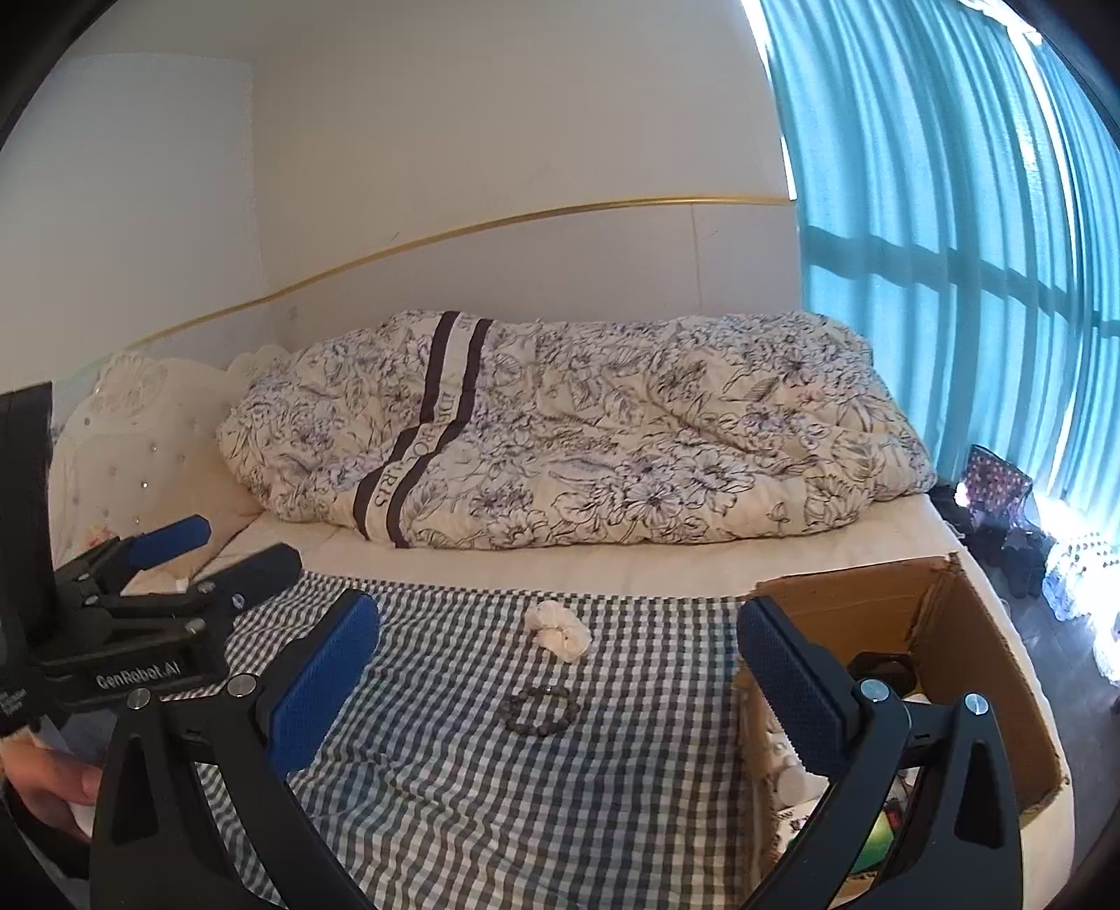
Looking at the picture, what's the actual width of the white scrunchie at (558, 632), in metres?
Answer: The real width of the white scrunchie at (558, 632) is roughly 0.056 metres.
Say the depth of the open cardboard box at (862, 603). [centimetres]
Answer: In this image, the depth of the open cardboard box at (862, 603) is roughly 32.5 centimetres.
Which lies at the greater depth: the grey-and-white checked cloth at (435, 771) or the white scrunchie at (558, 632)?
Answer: Of the grey-and-white checked cloth at (435, 771) and the white scrunchie at (558, 632), the more distant from the viewpoint is the white scrunchie.
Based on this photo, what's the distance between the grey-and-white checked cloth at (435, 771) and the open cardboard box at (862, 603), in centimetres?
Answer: A string stretched from the grey-and-white checked cloth at (435, 771) to the open cardboard box at (862, 603) would measure 45.8 centimetres.
